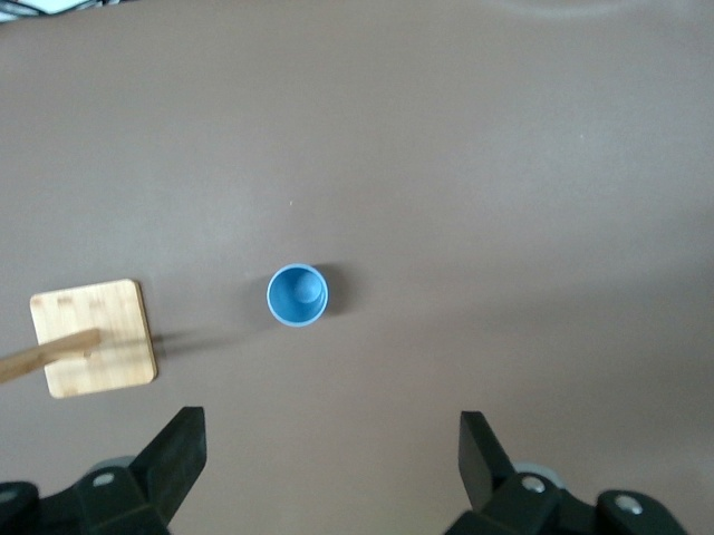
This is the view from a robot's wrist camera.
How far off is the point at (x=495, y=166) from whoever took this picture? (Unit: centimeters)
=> 65.5
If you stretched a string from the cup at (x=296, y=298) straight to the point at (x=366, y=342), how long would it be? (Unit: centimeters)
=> 12.8
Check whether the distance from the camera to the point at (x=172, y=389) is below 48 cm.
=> no
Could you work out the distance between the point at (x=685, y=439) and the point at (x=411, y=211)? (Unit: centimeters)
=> 58.0
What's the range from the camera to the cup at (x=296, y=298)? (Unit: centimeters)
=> 65.8
